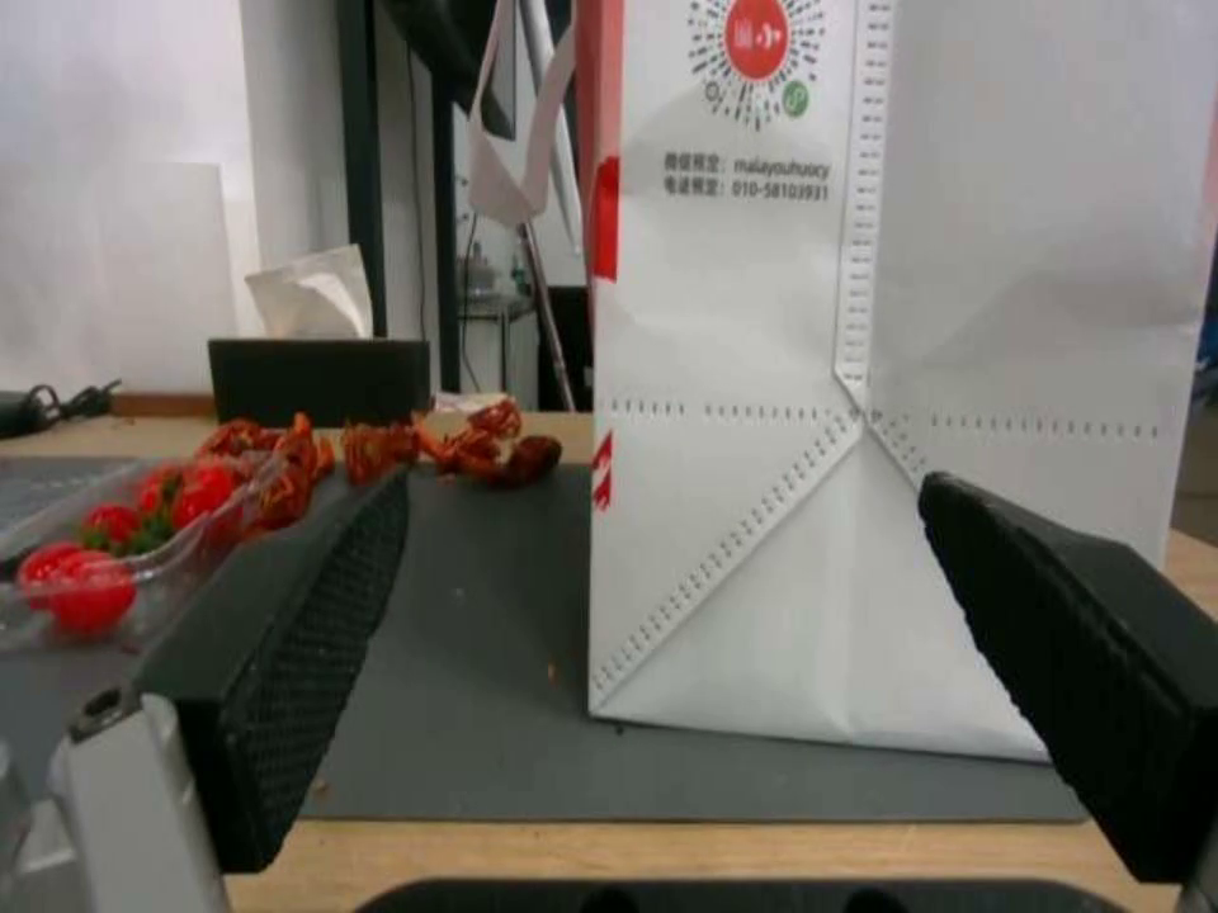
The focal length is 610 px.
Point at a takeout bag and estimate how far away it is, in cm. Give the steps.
Location: (888, 381)
Opposite edges: (595, 381), (1190, 381)
Apparent size = 1190 - 595 = 595 px
True size ≈ 20.5 cm
Depth = focal length × true size / apparent size = 610 × 20.5 / 595 = 21.0 cm
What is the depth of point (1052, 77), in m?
0.197
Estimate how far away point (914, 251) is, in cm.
21.3
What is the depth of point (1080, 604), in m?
0.083
